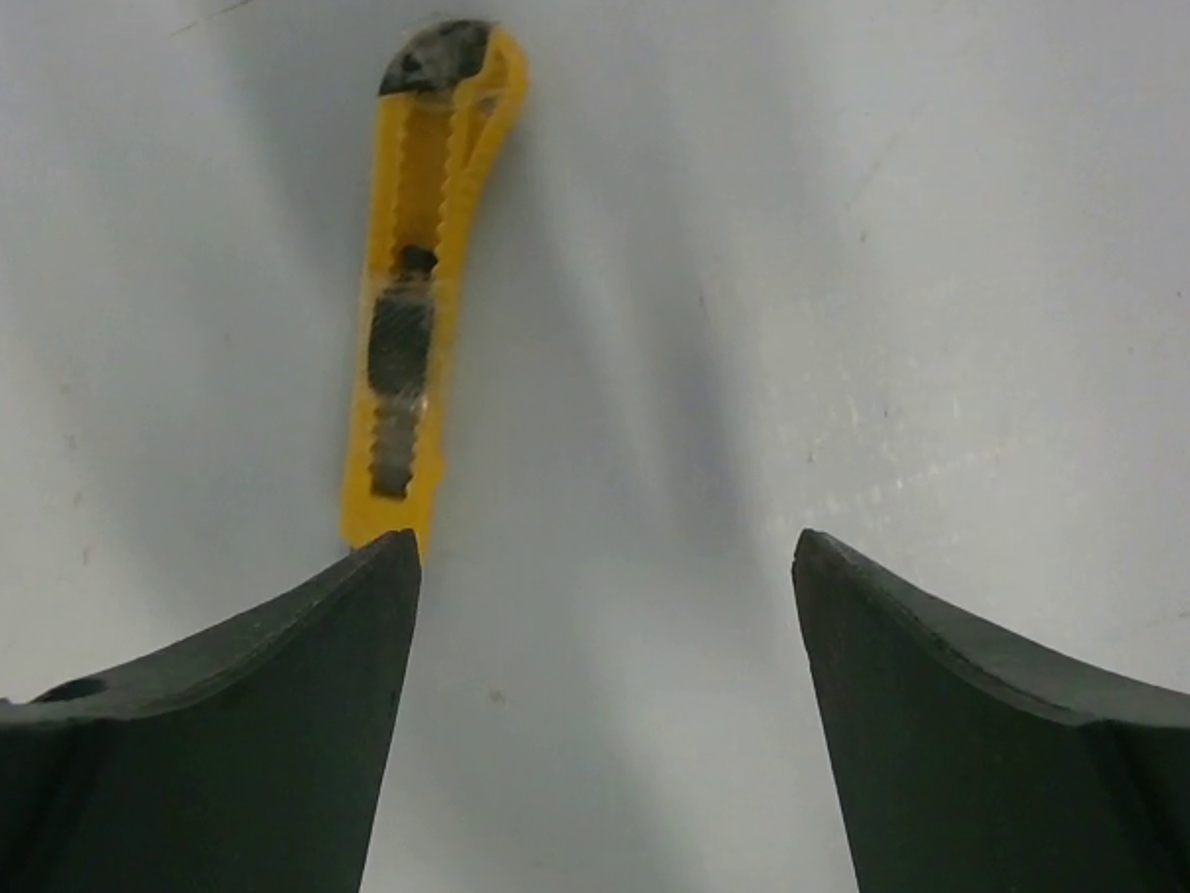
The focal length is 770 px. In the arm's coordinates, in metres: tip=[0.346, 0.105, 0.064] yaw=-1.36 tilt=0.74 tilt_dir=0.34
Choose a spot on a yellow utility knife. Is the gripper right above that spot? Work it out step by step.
Yellow utility knife: at (452, 89)
Spot straight below the gripper: (628, 504)
Gap right in the image ≈ -0.036 m
Gap up in the image ≈ 0.095 m
Image right, in the arm's axes = (cos(yaw), sin(yaw)) = (cos(-1.36), sin(-1.36)) = (0.209, -0.978)
Image up, in the arm's axes = (-sin(yaw), cos(yaw)) = (0.978, 0.209)
Move = gap right · image right + gap up · image up = -0.036 · (0.209, -0.978) + 0.095 · (0.978, 0.209) = (0.085, 0.055) m
Target = tip + move = (0.346, 0.105) + (0.085, 0.055) = (0.431, 0.160) m
Length of the move = √(0.085² + 0.055²) = 0.101 m
Lined up (within 0.02 m)? 0.101 ≥ 0.02, so no
